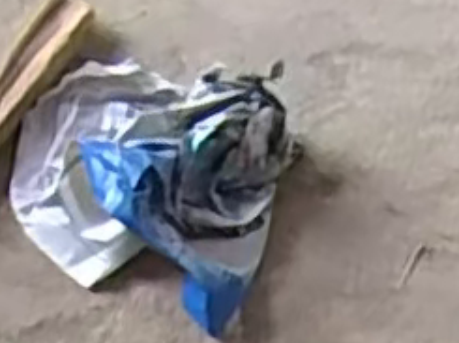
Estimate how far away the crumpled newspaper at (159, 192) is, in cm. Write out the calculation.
Edges: (14, 157), (297, 155)
Actual size ≈ 20.1 cm
Apparent size = √((297 - 14)² + (157 - 155)²) = 283 px
Focal length ≈ 1120 px
Distance from the camera = focal length · actual size / apparent size = 1120 · 20.1 / 283 = 79.5 cm
